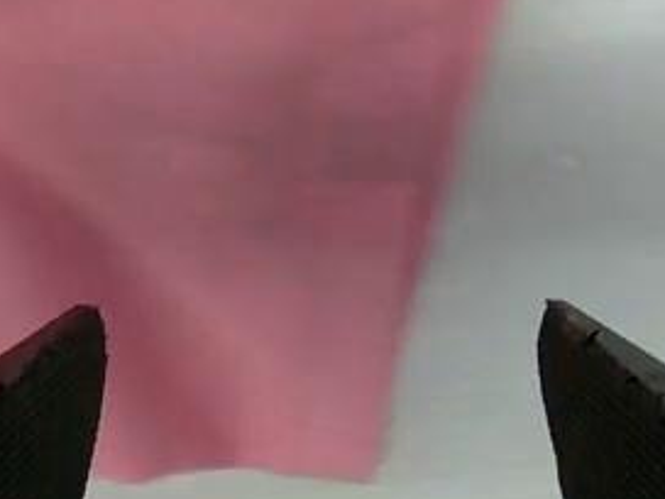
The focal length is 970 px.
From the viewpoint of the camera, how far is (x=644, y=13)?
0.540ft

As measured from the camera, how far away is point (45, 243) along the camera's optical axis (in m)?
0.192

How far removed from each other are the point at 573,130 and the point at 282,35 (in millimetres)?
56

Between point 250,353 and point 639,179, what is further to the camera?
point 250,353

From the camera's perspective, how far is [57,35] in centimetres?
17.0

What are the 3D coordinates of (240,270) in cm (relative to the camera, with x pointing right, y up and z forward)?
(-1.8, -0.4, 19.3)

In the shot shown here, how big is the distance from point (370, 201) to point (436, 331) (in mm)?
33

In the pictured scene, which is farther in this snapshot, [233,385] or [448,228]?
[233,385]

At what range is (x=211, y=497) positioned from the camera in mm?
223

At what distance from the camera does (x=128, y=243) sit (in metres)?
0.191

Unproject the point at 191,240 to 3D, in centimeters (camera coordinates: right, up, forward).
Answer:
(-2.8, 0.2, 19.0)

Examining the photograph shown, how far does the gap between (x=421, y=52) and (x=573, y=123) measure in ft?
0.102

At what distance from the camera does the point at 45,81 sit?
17.5cm

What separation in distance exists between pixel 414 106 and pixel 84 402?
0.078 metres

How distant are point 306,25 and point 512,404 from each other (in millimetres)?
93

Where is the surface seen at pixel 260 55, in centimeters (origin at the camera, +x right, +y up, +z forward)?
(-1.3, 3.5, 17.1)

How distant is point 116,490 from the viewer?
223mm

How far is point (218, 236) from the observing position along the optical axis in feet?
0.621

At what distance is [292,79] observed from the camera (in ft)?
0.567

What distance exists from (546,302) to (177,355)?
0.077 meters
